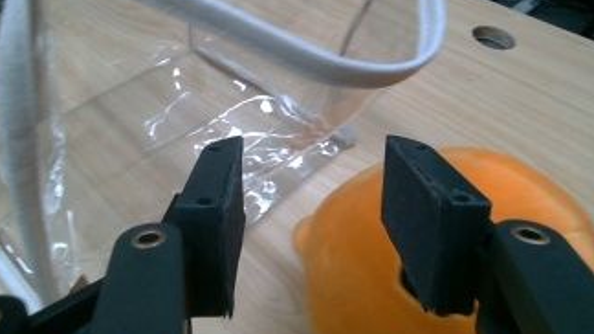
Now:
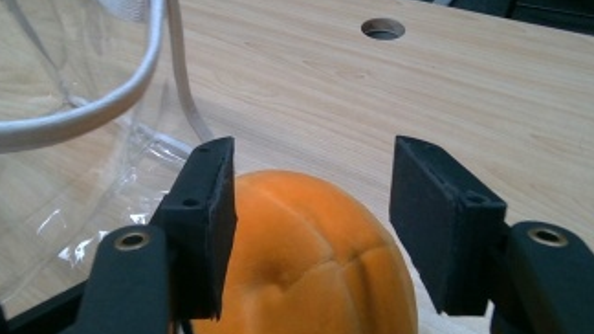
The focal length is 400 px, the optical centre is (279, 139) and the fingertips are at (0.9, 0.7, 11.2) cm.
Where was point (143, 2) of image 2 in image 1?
out of view
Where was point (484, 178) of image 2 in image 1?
[592, 200]
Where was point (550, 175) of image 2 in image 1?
out of view
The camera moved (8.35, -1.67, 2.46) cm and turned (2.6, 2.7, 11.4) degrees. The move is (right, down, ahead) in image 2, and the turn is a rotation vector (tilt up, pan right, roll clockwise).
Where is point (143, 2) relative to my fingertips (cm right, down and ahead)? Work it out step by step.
Match in image 1: out of view, so can't triangulate
Estimated depth: about 19.7 cm
Right of the camera = (x - centre x) * depth / focal length = (143 - 279) * 19.7 / 400 = -6.7 cm
Down from the camera = (y - centre y) * depth / focal length = (2 - 139) * 19.7 / 400 = -6.7 cm
Offset = (right, down, depth) - fingertips = (-6.7, -6.7, 19.7) - (0.9, 0.7, 11.2) = (-7.6, -7.4, 8.5) cm
Between the fingers? no
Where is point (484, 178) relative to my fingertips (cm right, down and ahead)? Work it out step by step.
Match in image 1: (592, 200)
Lens distortion: small
Corrected for the turn = (592, 200) rotated by (-2.6, -2.7, -11.4) degrees = (571, 157)
Disparity in x = 571 - 484 = 87 px
Pixels from centre = 571 - 279 = 292 px
Depth = (focal length * move right - pixels from centre * move ahead) / disparity = (400 * 8.35 - 292 * 2.46) / 87 = (3340 - 718.32) / 87 = 2621.68 / 87 = 30.1 cm
Right of the camera = (x - centre x) * depth / focal length = (484 - 279) * 30.1 / 400 = 15.4 cm
Down from the camera = (y - centre y) * depth / focal length = (178 - 139) * 30.1 / 400 = 2.9 cm
Offset = (right, down, depth) - fingertips = (15.4, 2.9, 30.1) - (0.9, 0.7, 11.2) = (14.5, 2.2, 18.9) cm
Between the fingers? no
